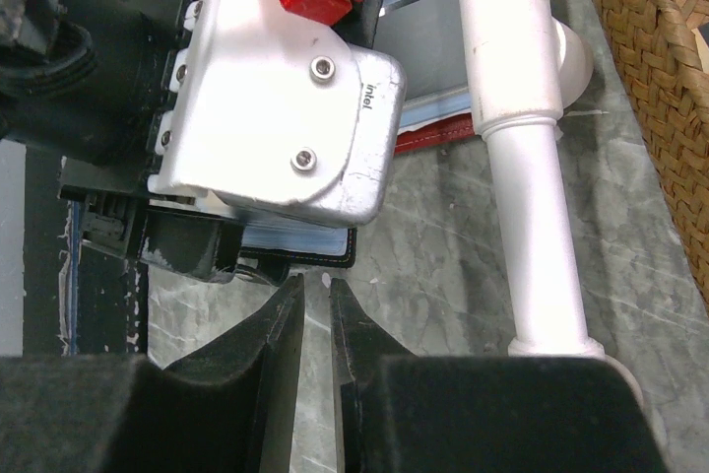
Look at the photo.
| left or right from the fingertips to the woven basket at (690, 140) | right |
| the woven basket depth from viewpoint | 152 mm |
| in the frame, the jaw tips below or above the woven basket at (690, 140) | below |
